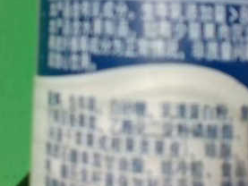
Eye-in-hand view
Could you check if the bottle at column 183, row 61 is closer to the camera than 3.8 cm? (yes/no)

no

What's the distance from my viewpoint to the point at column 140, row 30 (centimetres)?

Roughly 7.3 cm from the viewpoint.

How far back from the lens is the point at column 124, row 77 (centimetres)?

I'd say 7.4 cm.

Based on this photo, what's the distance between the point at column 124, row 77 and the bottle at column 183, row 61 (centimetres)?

0.8 cm

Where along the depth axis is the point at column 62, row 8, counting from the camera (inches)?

3.1 in or so.

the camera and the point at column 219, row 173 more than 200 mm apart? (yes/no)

no

